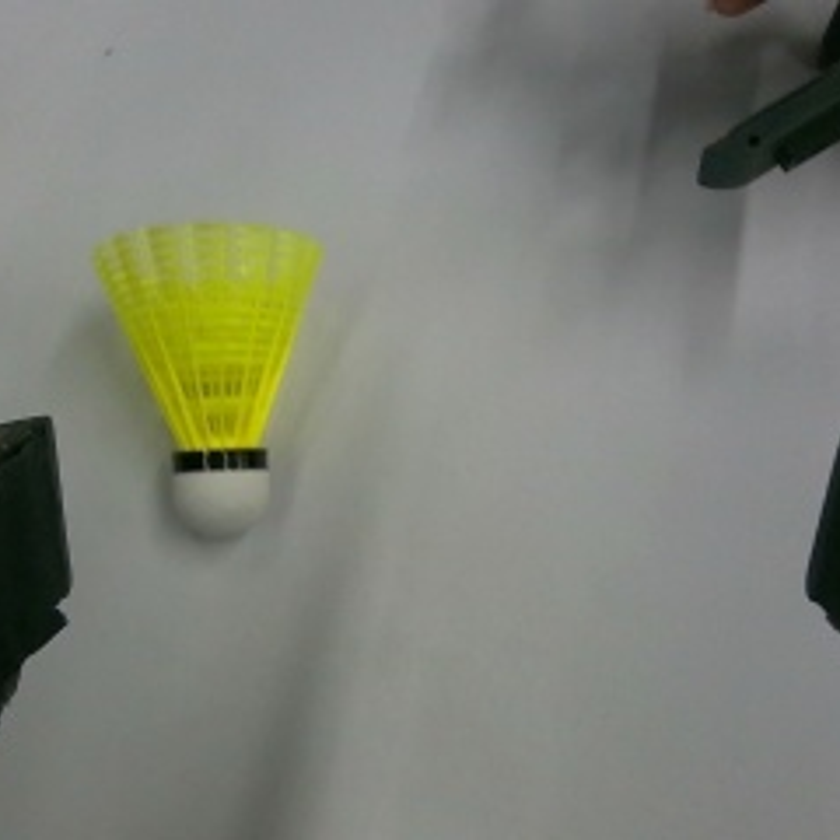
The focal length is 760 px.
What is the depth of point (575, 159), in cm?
28.2
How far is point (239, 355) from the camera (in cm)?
20.0
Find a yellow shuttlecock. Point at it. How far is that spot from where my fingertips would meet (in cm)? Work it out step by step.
Where the fingertips would meet: at (432, 471), depth ≈ 11.4 cm
Yellow shuttlecock: at (204, 285), depth ≈ 19.4 cm
Forward = object depth - fingertip depth = 19.4 - 11.4 = 8.0 cm
Right of the fingertips ≈ -5.1 cm
Down from the fingertips ≈ -4.2 cm
Total distance = √(forward² + right² + down²) = √(8.0² + (-5.1)² + (-4.2)²) = 10.4 cm
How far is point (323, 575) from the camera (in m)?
0.22
